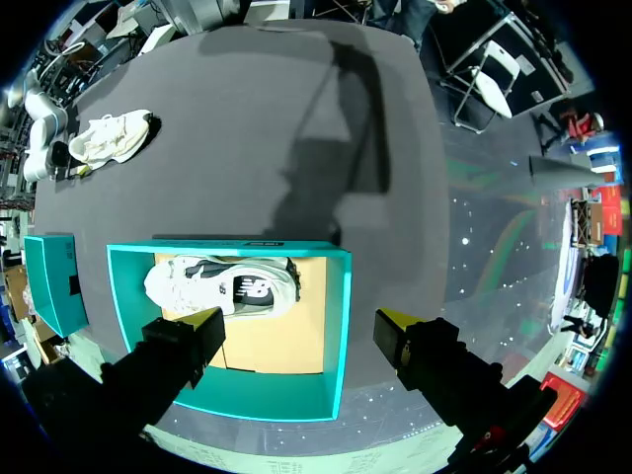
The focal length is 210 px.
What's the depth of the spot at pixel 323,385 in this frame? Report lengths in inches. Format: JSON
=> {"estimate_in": 13.4}
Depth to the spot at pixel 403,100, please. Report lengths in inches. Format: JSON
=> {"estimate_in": 14.8}
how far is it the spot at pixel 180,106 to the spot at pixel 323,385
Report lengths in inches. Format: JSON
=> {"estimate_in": 26.7}
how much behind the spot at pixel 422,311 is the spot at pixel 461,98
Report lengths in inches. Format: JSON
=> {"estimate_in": 30.0}
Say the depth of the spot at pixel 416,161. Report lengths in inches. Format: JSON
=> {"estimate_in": 15.1}
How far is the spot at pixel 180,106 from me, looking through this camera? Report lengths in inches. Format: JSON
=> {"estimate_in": 13.5}
